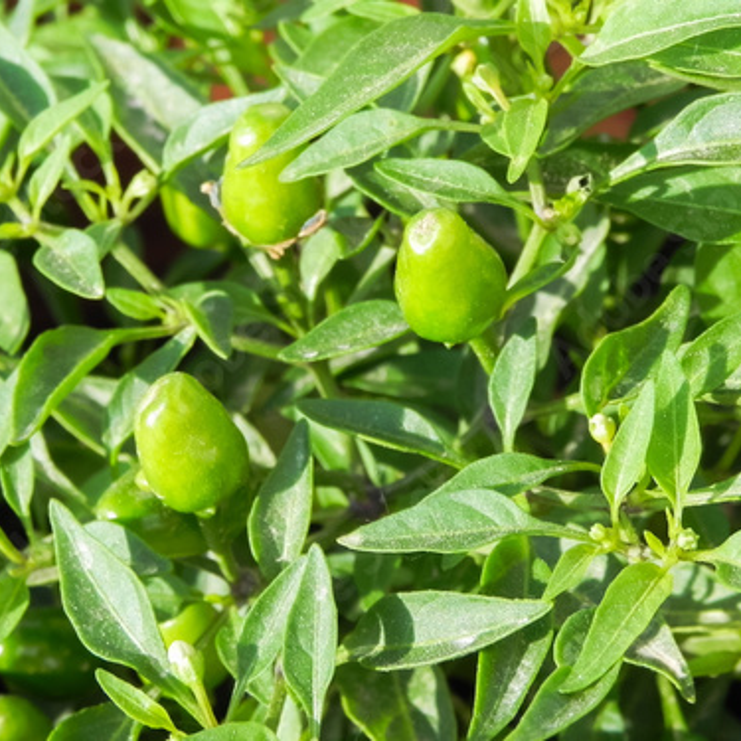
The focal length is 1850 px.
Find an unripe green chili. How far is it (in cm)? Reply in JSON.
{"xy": [263, 184], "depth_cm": 32.9}
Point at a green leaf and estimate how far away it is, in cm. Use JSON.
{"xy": [372, 74], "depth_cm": 30.2}
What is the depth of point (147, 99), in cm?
38.6
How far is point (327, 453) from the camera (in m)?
0.379
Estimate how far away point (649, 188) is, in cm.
33.1
